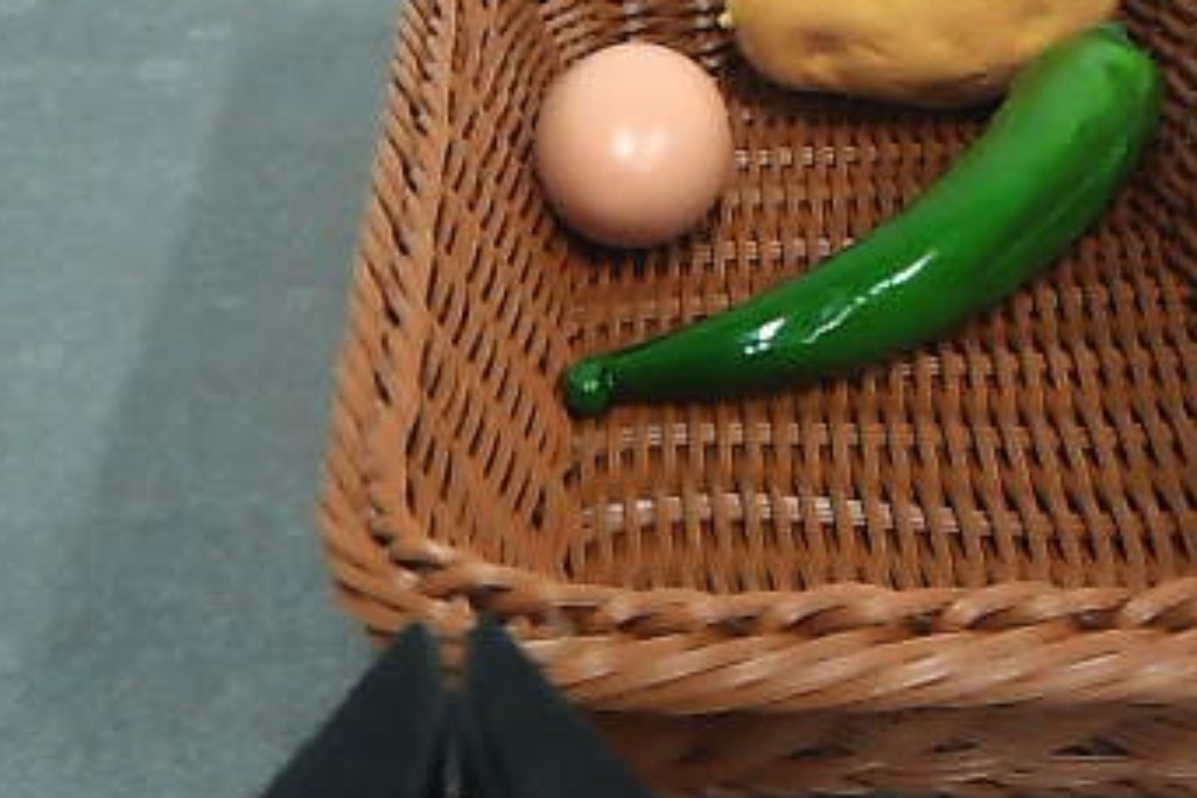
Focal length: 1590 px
- Tell me how wide the pale pink fruit @ column 635, row 138 is. In cm, please. Answer in JSON.
- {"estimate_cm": 4.4}
- How long would a straight line from the green pepper @ column 883, row 267 to the pale pink fruit @ column 635, row 138 be? In cm, please. Answer in JSON.
- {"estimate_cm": 6.0}
- Give me the range from the camera to the wicker basket @ column 883, row 652. In cm, please. Answer in JSON.
- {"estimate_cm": 19.3}
